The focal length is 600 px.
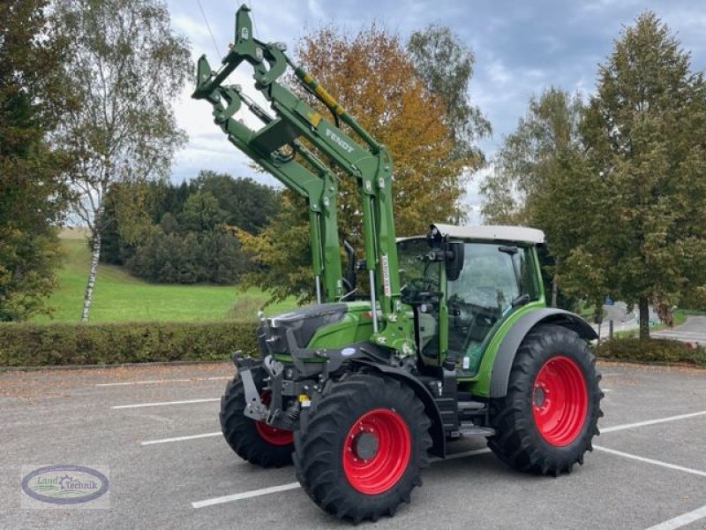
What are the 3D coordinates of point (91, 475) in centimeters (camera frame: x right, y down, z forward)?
(-237, 191, 543)

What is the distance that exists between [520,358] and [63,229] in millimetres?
17661

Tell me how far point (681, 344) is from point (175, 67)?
17372 millimetres

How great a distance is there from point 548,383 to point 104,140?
654 inches

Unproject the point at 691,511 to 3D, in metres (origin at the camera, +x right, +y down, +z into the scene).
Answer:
(2.57, 1.86, 4.54)

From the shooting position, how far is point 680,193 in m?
14.7

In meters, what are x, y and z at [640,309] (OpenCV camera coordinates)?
(7.79, 1.21, 16.25)

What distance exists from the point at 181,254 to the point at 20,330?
5253cm

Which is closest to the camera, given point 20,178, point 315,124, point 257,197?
point 315,124

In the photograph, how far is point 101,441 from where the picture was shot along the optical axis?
6.67m

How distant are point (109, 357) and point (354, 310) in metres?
10.0

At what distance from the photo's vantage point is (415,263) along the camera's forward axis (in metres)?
5.70

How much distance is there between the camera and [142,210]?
20.2 meters

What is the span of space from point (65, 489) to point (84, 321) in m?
9.84

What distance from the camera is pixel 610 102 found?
16.6 metres

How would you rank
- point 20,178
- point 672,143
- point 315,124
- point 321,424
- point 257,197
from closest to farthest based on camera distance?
point 321,424
point 315,124
point 20,178
point 672,143
point 257,197

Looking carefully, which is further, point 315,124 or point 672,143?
point 672,143

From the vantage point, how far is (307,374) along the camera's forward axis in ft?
15.8

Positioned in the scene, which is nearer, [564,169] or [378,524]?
[378,524]

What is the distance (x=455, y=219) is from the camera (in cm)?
1952

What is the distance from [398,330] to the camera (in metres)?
5.04

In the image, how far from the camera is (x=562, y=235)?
16.9m

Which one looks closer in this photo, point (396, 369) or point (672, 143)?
point (396, 369)
